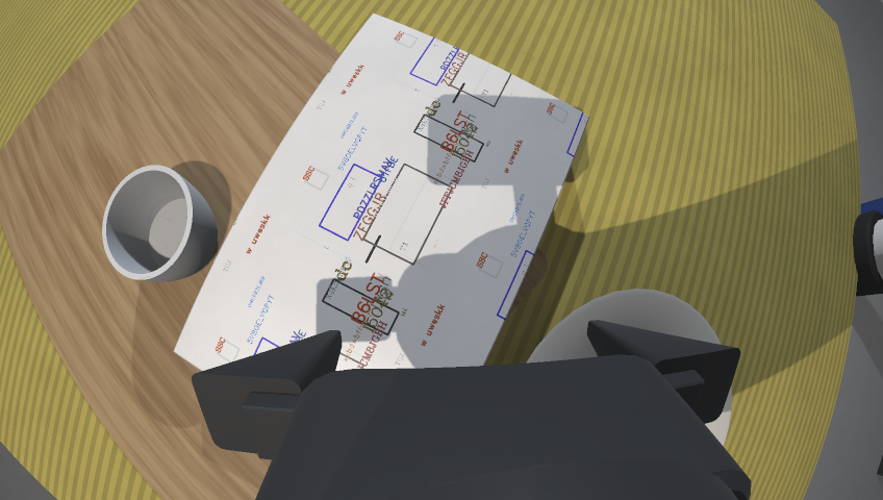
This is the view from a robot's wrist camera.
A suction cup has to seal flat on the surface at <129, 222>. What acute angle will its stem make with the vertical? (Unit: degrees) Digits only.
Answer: 84
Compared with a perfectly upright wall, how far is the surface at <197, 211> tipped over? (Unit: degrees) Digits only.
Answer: 0
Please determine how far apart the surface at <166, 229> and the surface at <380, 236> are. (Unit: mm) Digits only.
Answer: 132
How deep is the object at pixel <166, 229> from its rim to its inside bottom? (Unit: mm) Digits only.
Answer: 38
